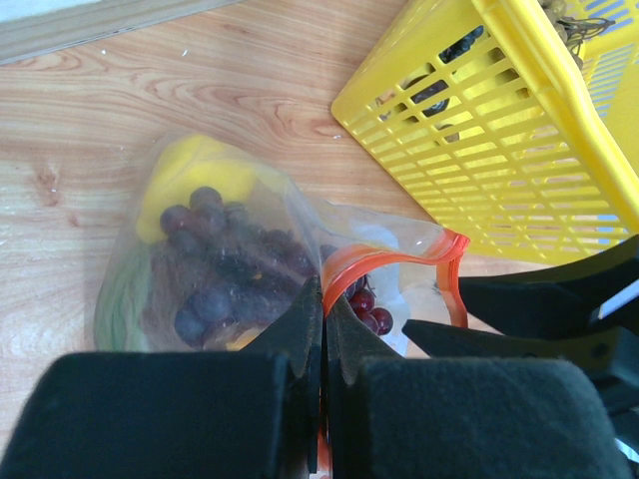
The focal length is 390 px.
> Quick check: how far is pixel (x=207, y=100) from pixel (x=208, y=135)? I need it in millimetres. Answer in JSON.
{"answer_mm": 32}
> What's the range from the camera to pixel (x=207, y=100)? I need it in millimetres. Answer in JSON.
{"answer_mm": 349}
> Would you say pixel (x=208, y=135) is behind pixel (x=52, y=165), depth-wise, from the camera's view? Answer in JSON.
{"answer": true}
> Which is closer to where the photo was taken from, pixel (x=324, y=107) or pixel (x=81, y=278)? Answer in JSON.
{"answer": "pixel (x=81, y=278)"}
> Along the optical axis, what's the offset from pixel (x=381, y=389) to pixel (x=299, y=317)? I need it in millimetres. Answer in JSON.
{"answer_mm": 71}
